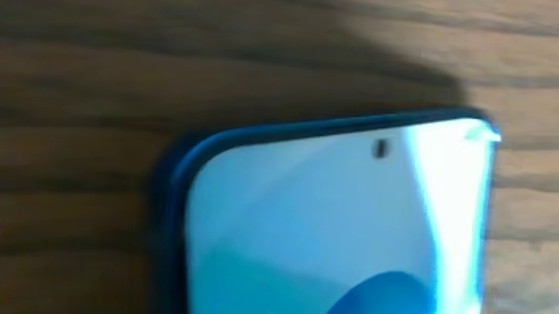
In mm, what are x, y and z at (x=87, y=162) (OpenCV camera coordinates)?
(-29, 1, 82)

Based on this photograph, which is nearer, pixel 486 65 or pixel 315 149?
pixel 315 149

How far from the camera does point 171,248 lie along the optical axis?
0.081 metres

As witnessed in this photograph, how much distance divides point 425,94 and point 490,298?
5.8cm

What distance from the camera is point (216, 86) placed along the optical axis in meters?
0.088

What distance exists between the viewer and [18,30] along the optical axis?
7.6cm

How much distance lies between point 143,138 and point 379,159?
40 mm

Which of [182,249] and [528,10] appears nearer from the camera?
[182,249]

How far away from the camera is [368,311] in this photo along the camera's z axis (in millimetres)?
93

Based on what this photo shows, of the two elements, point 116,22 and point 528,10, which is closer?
point 116,22

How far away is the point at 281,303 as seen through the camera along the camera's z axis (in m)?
0.085

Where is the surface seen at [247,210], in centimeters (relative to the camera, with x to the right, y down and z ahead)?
(-0.5, 0.8, 8.1)

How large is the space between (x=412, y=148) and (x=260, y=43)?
0.107 feet

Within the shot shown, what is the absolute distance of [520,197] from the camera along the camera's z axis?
12.3 centimetres

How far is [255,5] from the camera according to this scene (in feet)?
0.291

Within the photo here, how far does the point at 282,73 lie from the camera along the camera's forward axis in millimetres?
92

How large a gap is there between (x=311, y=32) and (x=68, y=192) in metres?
0.048

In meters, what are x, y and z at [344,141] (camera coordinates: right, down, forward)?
(0.011, -0.002, 0.087)

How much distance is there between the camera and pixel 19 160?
0.078m

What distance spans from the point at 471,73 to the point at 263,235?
0.060 meters
